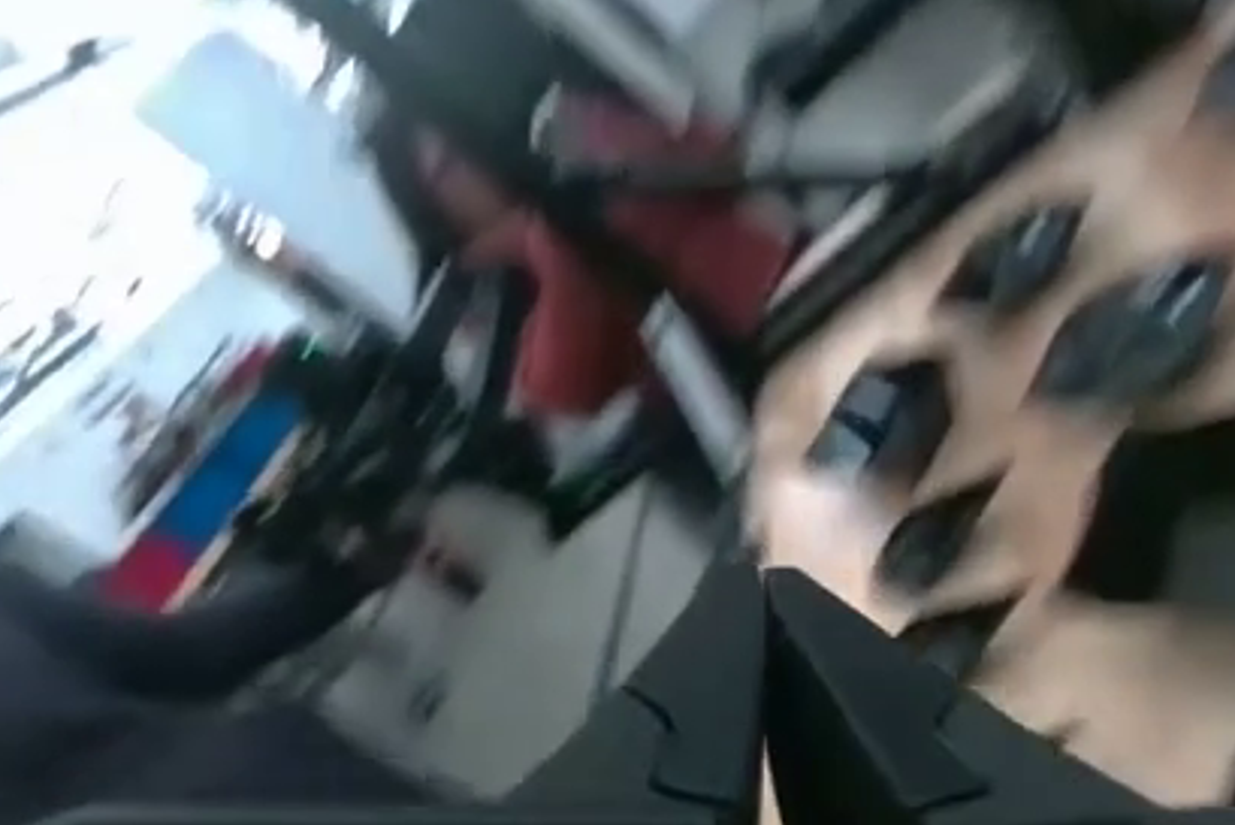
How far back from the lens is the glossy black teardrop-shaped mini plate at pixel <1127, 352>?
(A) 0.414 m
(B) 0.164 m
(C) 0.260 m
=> A
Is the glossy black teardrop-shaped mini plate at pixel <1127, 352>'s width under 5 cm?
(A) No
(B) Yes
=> A
